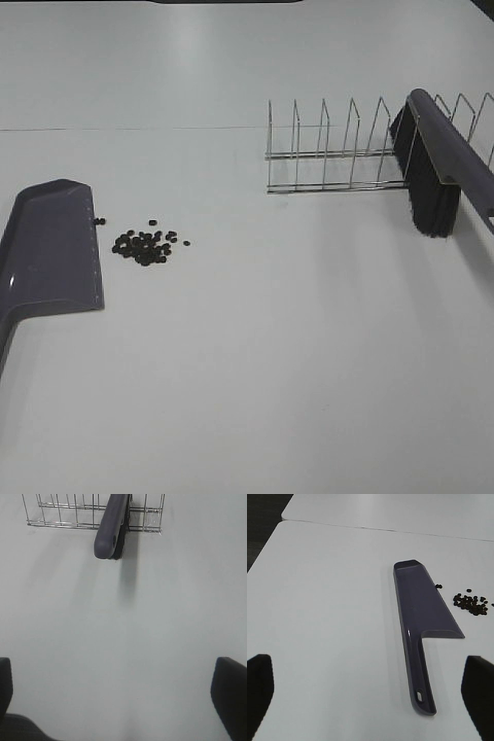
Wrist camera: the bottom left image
Prompt: Is moving up or moving down in the wrist cam view what aims the gripper at the brush at <112, 525>?
A. down B. up
Response: B. up

Prompt: What distance along the pointing axis separates the jaws from the brush at <112, 525>?
A. 0.78 m B. 0.38 m C. 0.55 m D. 0.27 m
Response: D. 0.27 m

